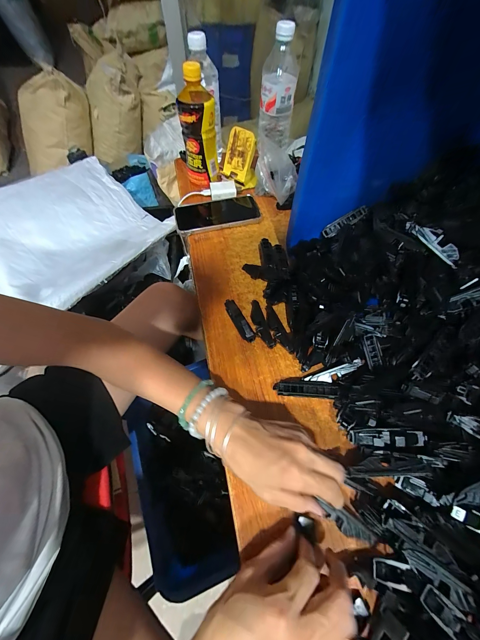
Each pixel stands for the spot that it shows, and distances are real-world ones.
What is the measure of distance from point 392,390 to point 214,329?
0.239m

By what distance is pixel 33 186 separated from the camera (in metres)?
0.760

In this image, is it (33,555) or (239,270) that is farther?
(239,270)

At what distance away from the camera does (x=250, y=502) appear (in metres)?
0.270

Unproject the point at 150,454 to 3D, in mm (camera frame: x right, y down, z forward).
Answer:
(-221, 334, 623)

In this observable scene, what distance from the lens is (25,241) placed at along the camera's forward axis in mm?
704

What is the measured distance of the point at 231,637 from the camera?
18.1 cm

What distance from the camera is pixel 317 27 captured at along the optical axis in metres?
1.148

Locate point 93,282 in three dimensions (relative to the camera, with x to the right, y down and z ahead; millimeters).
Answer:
(-384, -99, 658)

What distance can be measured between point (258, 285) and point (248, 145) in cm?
30.8

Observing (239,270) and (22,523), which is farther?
(239,270)

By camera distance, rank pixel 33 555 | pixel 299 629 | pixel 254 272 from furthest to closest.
pixel 254 272, pixel 33 555, pixel 299 629

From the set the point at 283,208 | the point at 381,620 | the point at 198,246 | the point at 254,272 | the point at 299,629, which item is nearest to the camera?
the point at 299,629

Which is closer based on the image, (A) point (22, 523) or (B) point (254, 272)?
(A) point (22, 523)

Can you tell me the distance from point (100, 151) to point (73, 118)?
17.7 cm

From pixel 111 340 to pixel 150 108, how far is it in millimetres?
1301

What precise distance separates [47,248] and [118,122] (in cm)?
76.6

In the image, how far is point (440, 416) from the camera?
10.94 inches

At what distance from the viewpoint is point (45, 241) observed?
71.4 centimetres

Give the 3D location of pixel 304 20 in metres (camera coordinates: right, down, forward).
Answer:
(0.308, -1.443, 1.210)

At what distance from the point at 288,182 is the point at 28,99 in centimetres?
132.2

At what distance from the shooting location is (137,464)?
533 millimetres

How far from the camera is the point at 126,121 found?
1.113 meters
